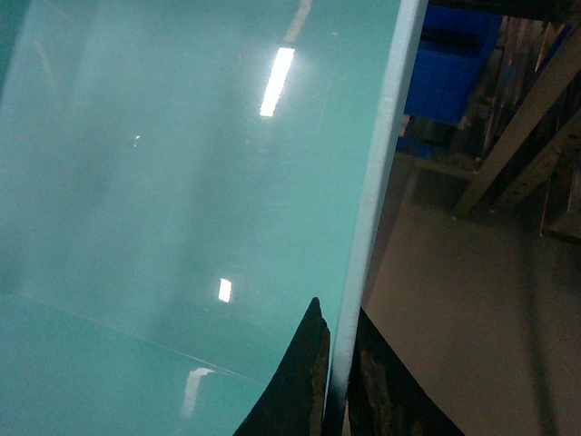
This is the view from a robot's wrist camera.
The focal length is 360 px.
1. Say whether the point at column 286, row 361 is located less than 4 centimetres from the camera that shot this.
Nope.
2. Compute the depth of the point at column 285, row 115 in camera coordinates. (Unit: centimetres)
19.1 centimetres.
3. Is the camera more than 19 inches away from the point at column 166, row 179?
Nope.
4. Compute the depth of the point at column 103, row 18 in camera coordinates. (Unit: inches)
8.9 inches.
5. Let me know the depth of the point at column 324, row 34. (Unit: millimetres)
188 millimetres.
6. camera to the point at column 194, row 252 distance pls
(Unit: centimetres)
19.6 centimetres.
